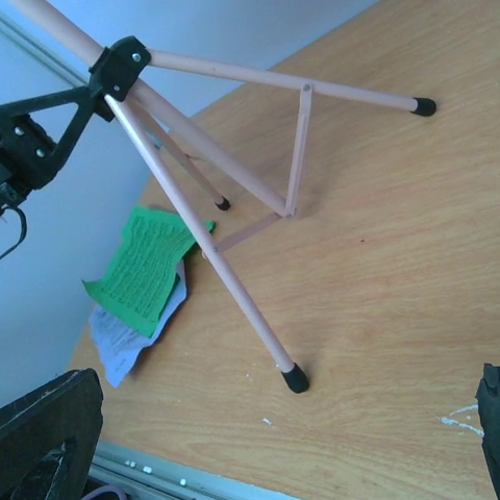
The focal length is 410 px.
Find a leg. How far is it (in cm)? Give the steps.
Position in the image: (294, 375)
Endpoints: (118, 102), (303, 390)
Size in pixels = sqrt((303 - 118)^2 + (390 - 102)^2) = 342 px
Actual size ≈ 30.1 cm
Distance from the camera = focal length * actual size / size in pixels = 410 * 30.1 / 342 = 36.1 cm
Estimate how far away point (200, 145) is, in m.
0.388
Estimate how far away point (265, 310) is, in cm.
48.1
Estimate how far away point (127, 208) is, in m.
0.992
